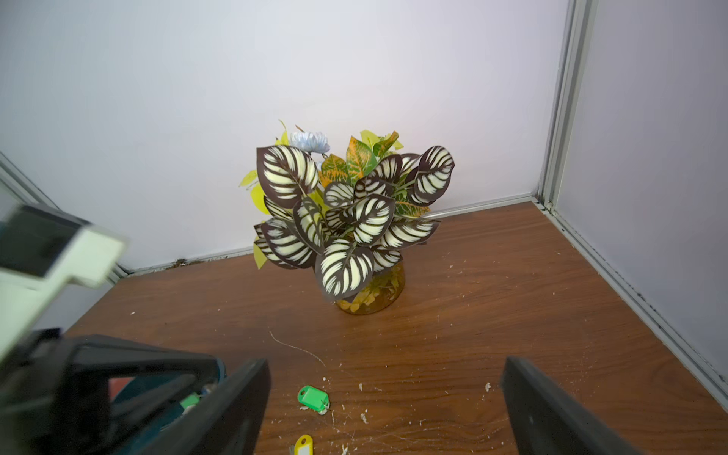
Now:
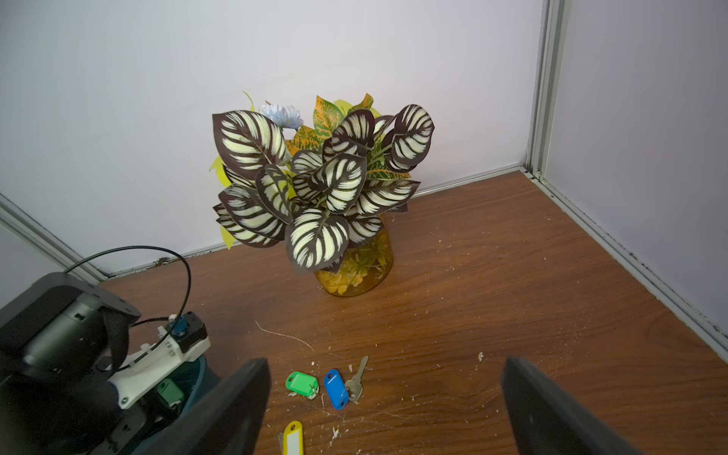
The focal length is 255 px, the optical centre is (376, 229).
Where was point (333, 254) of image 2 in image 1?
[358, 284]
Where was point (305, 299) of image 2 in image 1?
[317, 313]
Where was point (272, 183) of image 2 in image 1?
[307, 214]
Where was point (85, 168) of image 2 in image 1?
[119, 172]
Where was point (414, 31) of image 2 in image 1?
[437, 67]
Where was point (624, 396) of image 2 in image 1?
[627, 439]
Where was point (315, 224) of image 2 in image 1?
[343, 254]
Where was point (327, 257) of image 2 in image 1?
[353, 287]
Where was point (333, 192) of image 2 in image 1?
[361, 226]
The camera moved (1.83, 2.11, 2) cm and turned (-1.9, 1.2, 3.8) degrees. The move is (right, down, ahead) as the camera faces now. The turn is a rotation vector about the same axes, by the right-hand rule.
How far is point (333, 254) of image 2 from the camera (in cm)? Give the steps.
Match in image 1: (358, 284)
Lens distortion: small
Without the rotation = (358, 284) rotated by (1.9, -1.2, -3.8) degrees = (356, 277)
Disparity in x = 356 - 333 = 23 px
Pixels from centre = 356 - 376 = -20 px
Depth = (focal length * move right - pixels from centre * move ahead) / disparity = (255 * 1.83 - (-20) * 2) / 23 = (466.65 - (-40)) / 23 = 506.65 / 23 = 22.0 cm
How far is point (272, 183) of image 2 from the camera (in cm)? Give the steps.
Match in image 1: (307, 214)
Lens distortion: small
Without the rotation = (307, 214) rotated by (1.9, -1.2, -3.8) degrees = (300, 210)
Disparity in x = 300 - 272 = 28 px
Pixels from centre = 300 - 376 = -76 px
Depth = (focal length * move right - pixels from centre * move ahead) / disparity = (255 * 1.83 - (-76) * 2) / 28 = (466.65 - (-152)) / 28 = 618.65 / 28 = 22.1 cm
